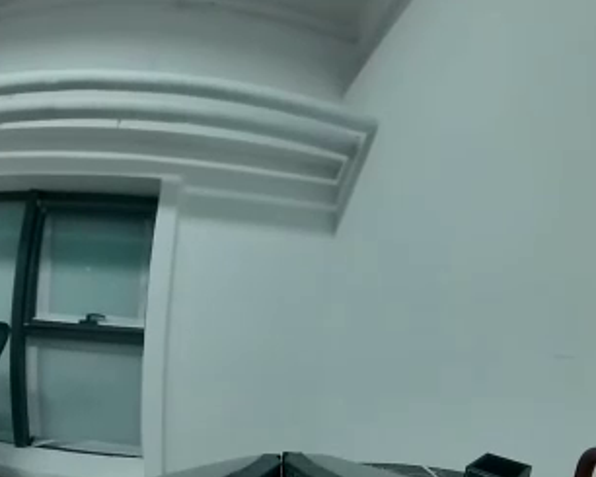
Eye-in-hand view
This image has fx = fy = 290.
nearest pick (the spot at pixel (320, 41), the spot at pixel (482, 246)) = spot at pixel (482, 246)
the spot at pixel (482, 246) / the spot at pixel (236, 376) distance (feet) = 4.3
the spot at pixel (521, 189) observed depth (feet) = 2.2
